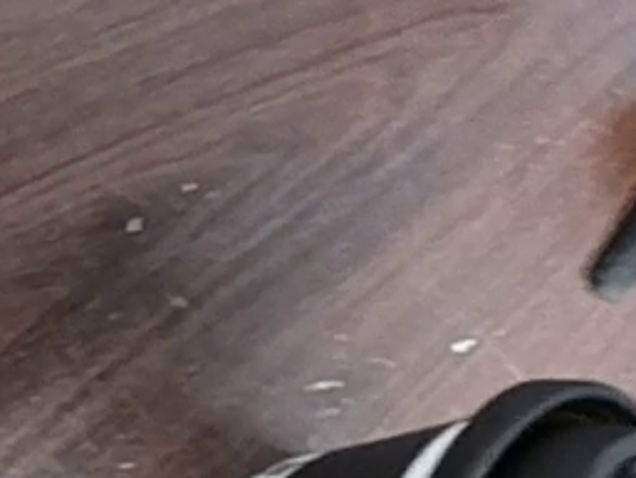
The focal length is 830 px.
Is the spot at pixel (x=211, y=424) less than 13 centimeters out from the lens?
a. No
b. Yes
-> a.
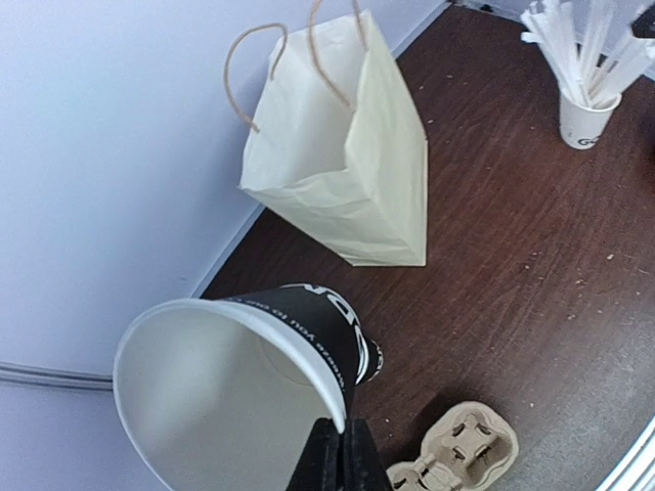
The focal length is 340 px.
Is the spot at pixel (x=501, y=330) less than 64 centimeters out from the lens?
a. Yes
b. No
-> a.
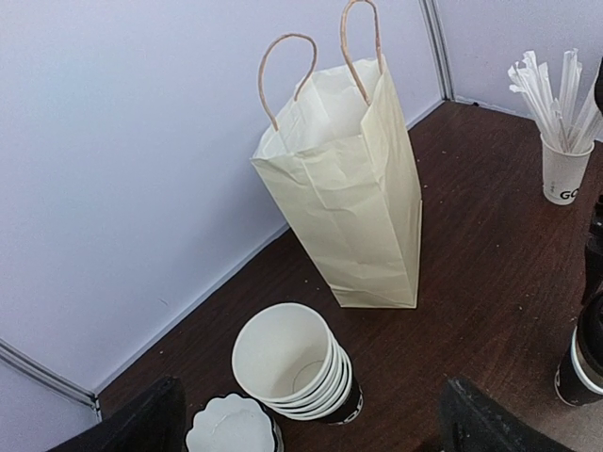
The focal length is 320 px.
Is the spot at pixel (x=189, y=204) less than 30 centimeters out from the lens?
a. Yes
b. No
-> b.
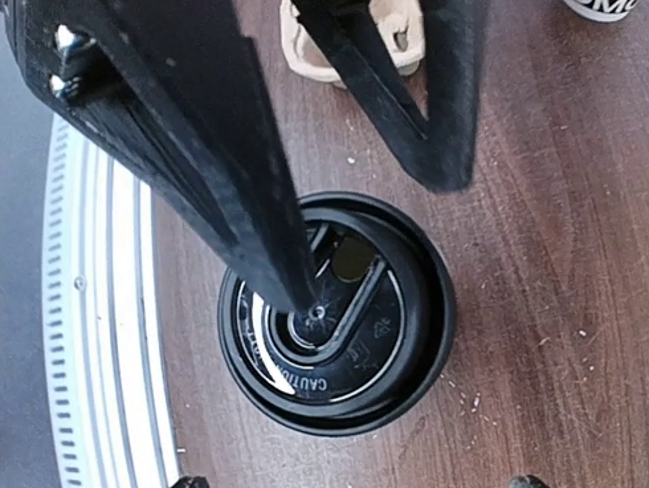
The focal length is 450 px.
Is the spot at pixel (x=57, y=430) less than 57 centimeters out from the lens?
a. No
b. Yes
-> b.
